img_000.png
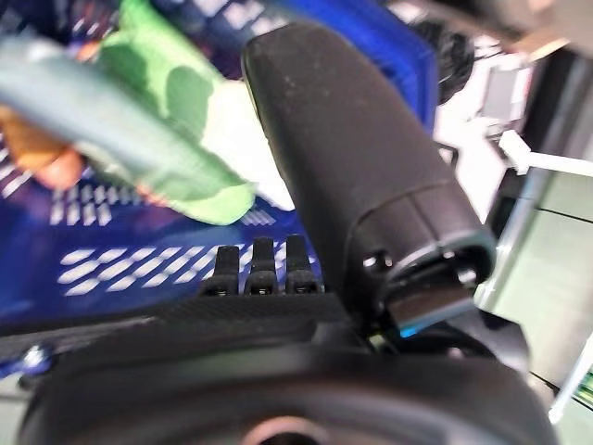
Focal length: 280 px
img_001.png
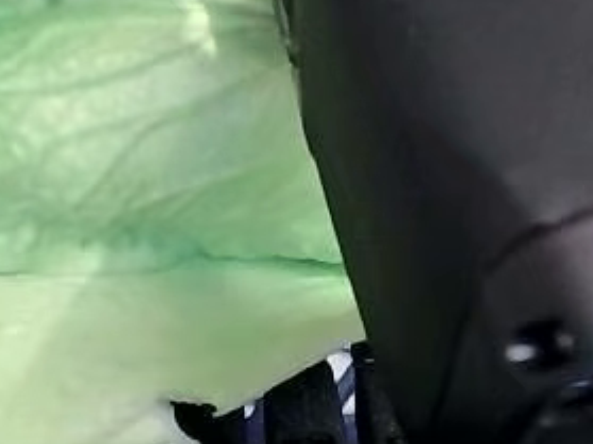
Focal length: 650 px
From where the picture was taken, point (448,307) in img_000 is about 5.5 centimeters away.
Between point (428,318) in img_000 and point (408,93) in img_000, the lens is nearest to point (428,318) in img_000.
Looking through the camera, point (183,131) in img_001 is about 12.6 centimeters away.
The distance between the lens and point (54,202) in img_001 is 12.6 centimeters.
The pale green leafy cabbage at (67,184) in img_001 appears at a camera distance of 12.6 centimeters.
